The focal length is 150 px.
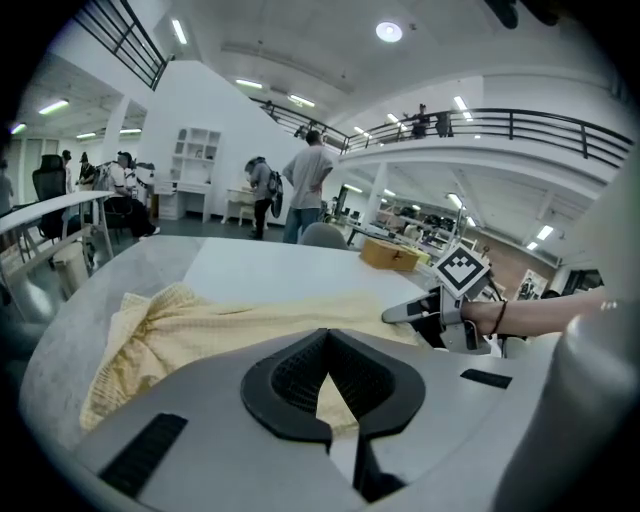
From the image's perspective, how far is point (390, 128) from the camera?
11.682 feet

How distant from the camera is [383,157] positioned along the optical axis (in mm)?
3337

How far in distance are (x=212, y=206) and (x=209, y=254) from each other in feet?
11.637

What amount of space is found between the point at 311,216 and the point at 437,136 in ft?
11.431

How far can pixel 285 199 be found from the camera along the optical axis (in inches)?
145.05

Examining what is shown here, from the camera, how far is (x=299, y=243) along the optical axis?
84.8cm

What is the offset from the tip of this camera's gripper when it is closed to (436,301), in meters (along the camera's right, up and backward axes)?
(0.167, -0.020, -0.091)

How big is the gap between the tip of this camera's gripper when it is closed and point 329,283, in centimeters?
29.1

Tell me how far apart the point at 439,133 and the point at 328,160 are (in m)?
2.990

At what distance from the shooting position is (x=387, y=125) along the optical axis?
3341 millimetres

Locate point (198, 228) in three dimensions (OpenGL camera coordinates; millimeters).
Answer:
(-2297, 483, -2264)

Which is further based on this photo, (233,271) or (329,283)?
(329,283)

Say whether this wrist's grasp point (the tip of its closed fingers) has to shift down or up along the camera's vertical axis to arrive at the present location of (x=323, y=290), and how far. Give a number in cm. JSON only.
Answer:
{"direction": "down", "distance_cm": 3.2}

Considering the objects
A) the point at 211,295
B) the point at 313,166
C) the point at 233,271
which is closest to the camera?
the point at 211,295

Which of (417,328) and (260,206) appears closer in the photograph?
(417,328)

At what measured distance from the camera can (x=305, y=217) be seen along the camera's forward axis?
1693 millimetres

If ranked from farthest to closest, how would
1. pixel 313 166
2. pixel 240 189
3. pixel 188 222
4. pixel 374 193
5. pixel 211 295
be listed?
pixel 374 193 > pixel 240 189 > pixel 188 222 > pixel 313 166 > pixel 211 295

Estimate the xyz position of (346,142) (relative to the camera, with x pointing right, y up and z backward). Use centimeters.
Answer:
(82.5, 433.8, -501.9)

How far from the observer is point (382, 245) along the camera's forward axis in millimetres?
579

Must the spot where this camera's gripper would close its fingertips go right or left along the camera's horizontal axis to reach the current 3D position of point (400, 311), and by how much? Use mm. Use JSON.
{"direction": "right", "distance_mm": 124}

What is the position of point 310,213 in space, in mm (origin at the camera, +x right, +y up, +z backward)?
(-163, 469, -1668)

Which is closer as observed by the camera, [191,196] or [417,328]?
[417,328]

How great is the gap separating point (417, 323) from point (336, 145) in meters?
6.658

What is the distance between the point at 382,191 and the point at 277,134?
115.53 inches

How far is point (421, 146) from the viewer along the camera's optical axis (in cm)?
232.5

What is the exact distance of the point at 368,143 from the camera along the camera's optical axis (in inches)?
163.09

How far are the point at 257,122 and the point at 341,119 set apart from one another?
4991mm
